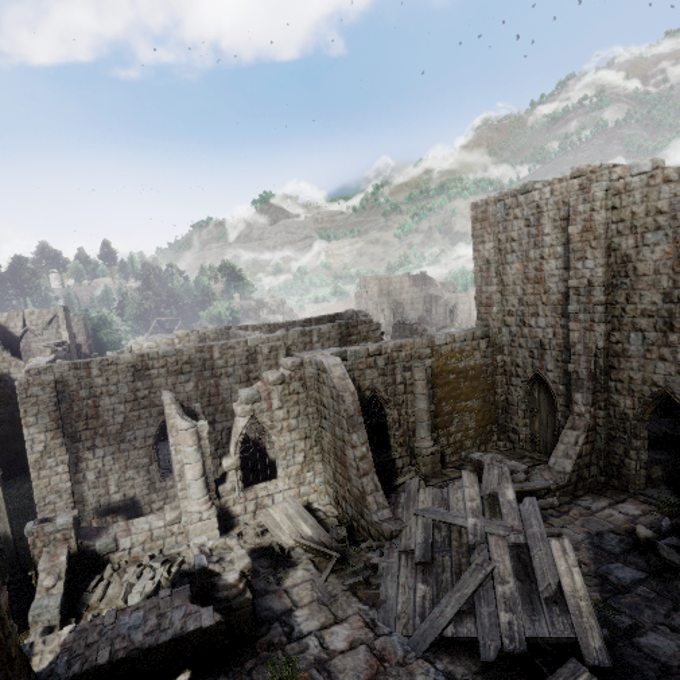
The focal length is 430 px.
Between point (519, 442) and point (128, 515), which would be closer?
point (128, 515)

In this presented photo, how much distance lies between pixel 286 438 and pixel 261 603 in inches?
243

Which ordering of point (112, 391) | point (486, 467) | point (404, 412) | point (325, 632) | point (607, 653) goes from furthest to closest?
point (404, 412)
point (112, 391)
point (486, 467)
point (325, 632)
point (607, 653)

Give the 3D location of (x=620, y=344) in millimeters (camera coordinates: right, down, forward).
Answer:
(10102, 214, 16603)

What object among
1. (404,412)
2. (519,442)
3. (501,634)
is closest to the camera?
(501,634)

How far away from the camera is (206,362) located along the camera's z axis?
18915 mm

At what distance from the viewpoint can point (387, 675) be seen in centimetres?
935

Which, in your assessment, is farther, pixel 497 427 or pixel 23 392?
pixel 497 427

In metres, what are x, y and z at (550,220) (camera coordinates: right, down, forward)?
(8.39, -4.77, 18.42)

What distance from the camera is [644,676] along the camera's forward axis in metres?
9.19

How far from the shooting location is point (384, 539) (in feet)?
43.7

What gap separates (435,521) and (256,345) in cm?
1087

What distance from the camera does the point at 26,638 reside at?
11435 millimetres

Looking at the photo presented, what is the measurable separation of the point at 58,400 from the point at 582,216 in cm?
2104

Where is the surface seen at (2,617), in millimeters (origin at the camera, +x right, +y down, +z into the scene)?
(-6196, 5099, 7185)

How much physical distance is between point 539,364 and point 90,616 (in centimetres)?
1903

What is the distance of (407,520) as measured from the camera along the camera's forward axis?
13.7m

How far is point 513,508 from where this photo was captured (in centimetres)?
1288

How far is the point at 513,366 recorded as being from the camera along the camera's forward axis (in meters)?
21.1

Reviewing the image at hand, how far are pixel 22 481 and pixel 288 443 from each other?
787 inches

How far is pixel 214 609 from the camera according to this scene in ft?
31.9

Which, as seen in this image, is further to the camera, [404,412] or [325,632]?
[404,412]

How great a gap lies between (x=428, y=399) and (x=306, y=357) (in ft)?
20.0
